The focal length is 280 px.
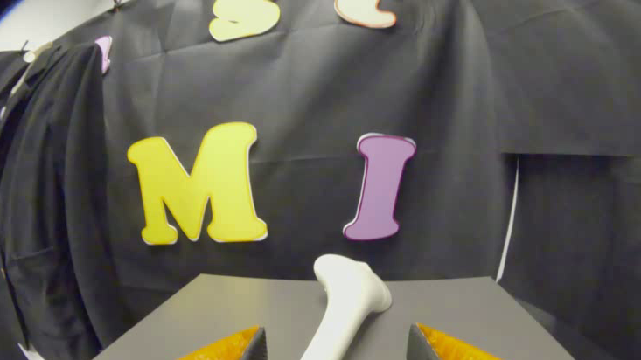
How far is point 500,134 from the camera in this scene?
1.883 feet

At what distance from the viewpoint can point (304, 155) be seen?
0.64 m

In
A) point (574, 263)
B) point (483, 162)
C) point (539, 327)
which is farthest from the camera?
point (483, 162)

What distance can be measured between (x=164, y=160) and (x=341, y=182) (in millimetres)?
445

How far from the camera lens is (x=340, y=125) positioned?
24.94 inches

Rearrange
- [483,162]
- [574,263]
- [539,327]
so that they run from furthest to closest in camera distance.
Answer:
[483,162] > [574,263] > [539,327]

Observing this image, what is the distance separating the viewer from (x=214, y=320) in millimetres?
285

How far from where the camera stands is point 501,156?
58.1 cm

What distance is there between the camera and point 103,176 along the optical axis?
62.6cm

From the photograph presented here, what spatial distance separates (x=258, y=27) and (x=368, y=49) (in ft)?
0.97

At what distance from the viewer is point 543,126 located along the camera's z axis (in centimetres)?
43.5

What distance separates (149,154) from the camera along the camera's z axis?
2.065ft

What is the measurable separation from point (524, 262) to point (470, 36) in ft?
2.24

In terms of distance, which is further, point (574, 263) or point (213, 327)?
point (574, 263)

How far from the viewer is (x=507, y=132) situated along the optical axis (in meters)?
0.55

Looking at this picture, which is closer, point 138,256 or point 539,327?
point 539,327

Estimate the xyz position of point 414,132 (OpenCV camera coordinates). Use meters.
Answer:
(0.214, -0.133, 0.626)

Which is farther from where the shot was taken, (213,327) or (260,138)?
(260,138)

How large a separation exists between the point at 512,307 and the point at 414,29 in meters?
0.72

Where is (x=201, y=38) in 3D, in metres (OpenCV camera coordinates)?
(-0.334, -0.469, 0.634)

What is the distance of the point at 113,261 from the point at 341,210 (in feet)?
2.27

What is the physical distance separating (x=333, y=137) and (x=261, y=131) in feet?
0.54

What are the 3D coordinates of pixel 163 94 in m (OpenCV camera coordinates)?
(-0.418, -0.277, 0.633)
